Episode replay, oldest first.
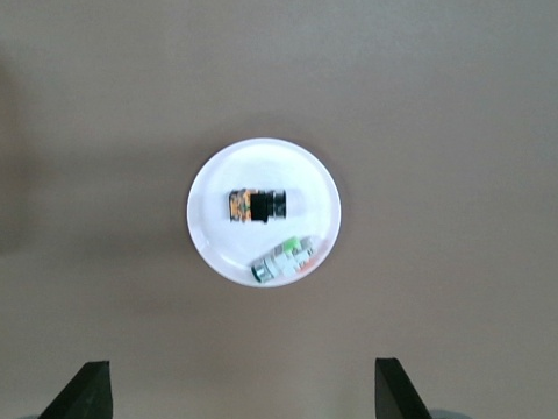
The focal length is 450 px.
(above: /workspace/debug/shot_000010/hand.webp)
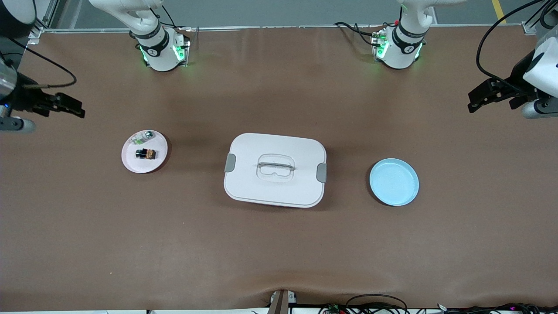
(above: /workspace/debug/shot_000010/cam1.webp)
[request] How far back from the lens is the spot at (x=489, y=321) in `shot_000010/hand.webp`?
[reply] ~60.5cm
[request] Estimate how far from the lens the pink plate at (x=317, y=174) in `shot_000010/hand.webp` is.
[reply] ~54.2cm
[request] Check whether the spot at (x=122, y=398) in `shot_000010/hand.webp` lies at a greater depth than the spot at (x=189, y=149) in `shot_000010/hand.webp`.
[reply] yes
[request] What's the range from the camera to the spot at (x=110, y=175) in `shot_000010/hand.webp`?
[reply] ~54.2cm
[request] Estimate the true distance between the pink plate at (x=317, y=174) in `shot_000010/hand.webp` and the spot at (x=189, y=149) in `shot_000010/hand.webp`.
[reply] ~15.6cm
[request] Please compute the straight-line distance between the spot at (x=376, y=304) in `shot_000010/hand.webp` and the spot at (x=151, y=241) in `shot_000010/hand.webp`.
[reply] ~30.3cm
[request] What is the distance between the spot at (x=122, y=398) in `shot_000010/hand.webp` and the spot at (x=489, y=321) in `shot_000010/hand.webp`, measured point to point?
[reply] ~51.4cm
